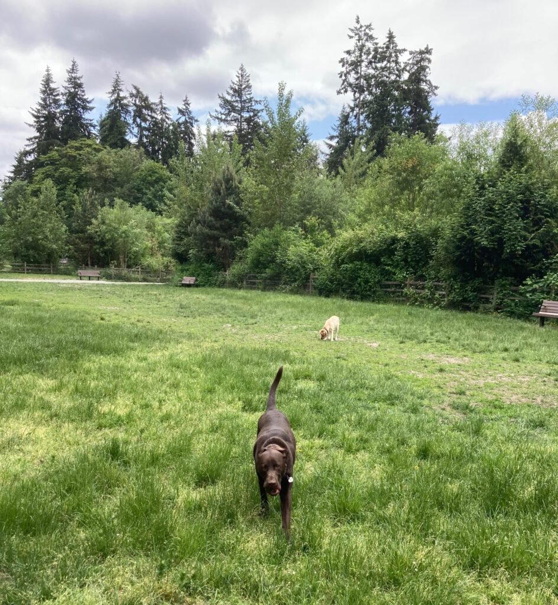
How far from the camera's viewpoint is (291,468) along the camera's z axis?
272cm

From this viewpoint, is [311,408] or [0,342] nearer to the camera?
[311,408]

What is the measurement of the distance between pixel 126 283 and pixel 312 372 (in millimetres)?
28265

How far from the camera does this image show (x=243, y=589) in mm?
2148

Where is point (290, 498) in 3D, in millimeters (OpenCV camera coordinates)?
(78, 1332, 2666)

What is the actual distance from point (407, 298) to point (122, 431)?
16518 mm

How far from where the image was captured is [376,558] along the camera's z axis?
234 cm

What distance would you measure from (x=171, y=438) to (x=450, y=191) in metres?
23.6

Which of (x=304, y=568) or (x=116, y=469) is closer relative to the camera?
(x=304, y=568)

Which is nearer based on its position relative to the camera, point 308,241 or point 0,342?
point 0,342

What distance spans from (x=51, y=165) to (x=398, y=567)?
233 feet

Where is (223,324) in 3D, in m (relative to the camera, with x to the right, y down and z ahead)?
(-1.76, 0.69, 12.48)

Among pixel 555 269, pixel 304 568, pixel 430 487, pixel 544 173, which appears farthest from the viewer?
pixel 544 173

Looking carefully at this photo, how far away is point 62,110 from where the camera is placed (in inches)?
2539

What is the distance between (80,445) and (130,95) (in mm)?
77284

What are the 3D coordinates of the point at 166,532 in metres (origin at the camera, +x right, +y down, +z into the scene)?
(-0.72, 1.47, 2.51)

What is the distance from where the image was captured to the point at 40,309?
12.4 meters

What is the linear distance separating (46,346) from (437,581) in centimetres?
737

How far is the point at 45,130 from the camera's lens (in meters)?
63.5

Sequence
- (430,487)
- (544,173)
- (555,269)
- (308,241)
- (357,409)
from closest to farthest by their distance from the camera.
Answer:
(430,487) < (357,409) < (555,269) < (544,173) < (308,241)

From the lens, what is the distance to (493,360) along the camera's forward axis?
8188mm

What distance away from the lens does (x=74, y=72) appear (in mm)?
65125

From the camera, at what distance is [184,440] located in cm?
390
